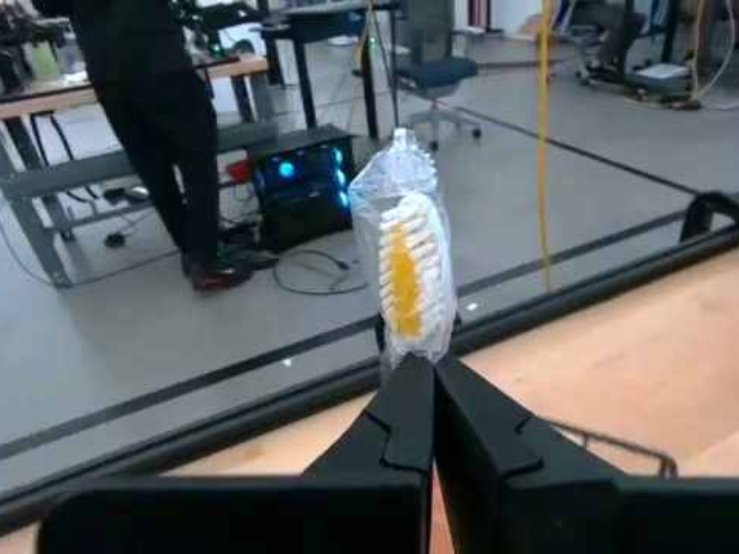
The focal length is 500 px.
Operator: dist point (550, 125) to the plastic-wrapped toothbrush near (408, 263) (feet)?
Robot: I'd say 13 ft.
Operator: Is the plastic-wrapped toothbrush near (408, 263) more remote from the camera than point (330, 30)? Reply YES or NO.
Robot: NO
Operator: Is point (550, 125) at a shallower depth than point (111, 51)? Reply YES or NO.
Robot: NO
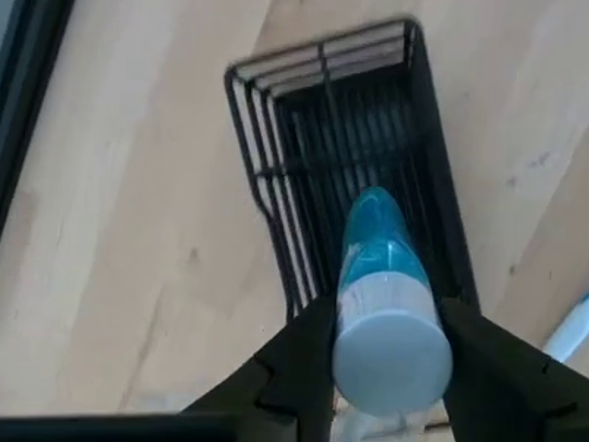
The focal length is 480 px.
Operator: dist point (492, 331) to point (154, 22) (feet)?
Robot: I'd say 1 ft.
Operator: Is point (154, 22) more remote from the camera than the small blue bottle near (379, 309)? Reply YES or NO.
Robot: YES
